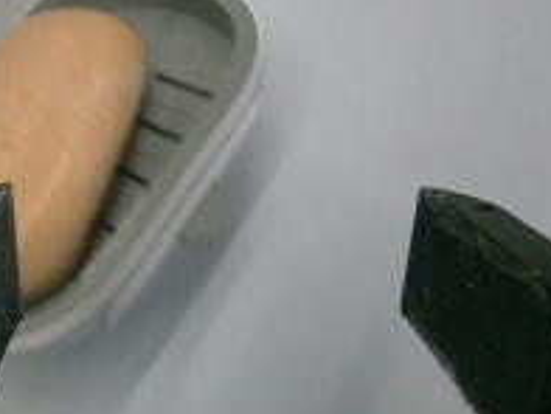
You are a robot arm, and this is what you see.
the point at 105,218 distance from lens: 6.7 inches
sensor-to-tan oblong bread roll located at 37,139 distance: 6.3 inches
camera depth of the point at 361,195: 8.8 inches
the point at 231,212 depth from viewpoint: 8.5 inches
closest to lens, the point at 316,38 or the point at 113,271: The point at 113,271
